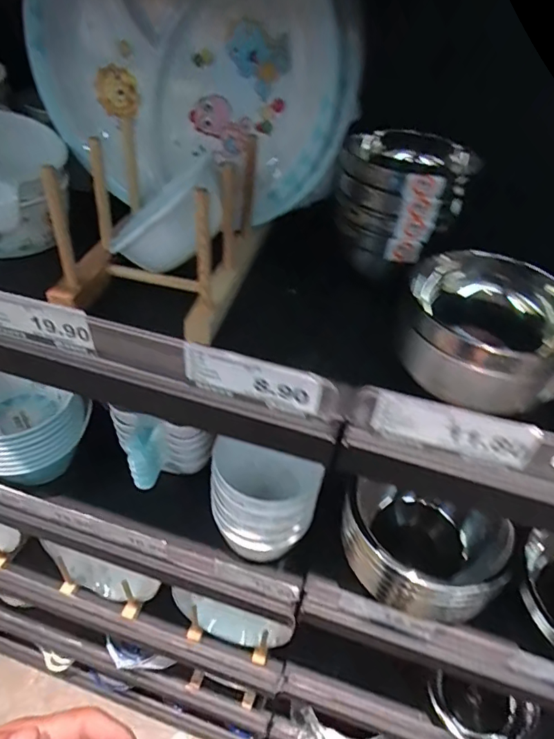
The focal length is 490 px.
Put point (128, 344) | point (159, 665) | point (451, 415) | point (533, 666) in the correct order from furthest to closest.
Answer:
point (159, 665), point (533, 666), point (128, 344), point (451, 415)

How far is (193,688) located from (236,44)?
3.407 ft

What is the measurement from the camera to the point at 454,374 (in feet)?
1.07

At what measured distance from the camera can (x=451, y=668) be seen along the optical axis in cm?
49.5

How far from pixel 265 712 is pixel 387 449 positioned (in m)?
0.86

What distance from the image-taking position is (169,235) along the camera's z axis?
37.8cm

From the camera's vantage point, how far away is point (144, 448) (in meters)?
0.52

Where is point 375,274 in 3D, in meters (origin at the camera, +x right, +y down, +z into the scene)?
(0.085, -0.082, 0.427)

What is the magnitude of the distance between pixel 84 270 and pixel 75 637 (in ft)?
2.88

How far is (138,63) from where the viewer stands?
0.39 m

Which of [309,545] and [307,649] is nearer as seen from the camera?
[309,545]

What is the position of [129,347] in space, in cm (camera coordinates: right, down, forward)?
(-10.3, -1.5, 34.4)

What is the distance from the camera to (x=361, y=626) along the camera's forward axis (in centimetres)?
50.3

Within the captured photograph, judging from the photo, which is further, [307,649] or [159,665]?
[159,665]

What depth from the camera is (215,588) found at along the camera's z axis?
1.778 ft

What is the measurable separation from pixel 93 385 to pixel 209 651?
57.7 centimetres

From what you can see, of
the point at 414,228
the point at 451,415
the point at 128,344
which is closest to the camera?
the point at 451,415

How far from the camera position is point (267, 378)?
12.49 inches

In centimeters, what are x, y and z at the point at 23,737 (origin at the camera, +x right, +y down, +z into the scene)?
(-13.5, 19.6, 26.3)

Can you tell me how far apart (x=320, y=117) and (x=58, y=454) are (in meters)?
0.45

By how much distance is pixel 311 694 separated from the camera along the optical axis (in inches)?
28.27

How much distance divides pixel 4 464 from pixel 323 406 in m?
0.41

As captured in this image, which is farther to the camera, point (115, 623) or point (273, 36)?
point (115, 623)
